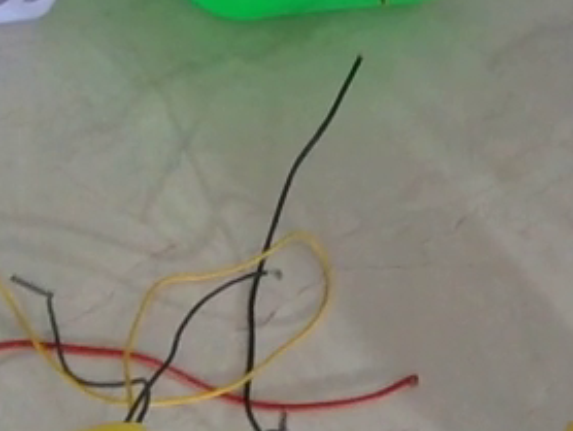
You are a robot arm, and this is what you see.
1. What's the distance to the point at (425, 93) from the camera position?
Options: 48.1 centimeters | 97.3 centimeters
48.1 centimeters
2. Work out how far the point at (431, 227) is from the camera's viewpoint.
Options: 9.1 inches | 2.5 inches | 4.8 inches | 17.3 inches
17.3 inches
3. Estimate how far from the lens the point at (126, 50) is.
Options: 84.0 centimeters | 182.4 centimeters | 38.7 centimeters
38.7 centimeters
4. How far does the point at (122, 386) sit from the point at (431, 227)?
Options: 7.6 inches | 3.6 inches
7.6 inches
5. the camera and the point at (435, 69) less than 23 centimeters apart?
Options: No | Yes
No
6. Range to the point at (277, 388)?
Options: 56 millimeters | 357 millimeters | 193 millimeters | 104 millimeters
357 millimeters
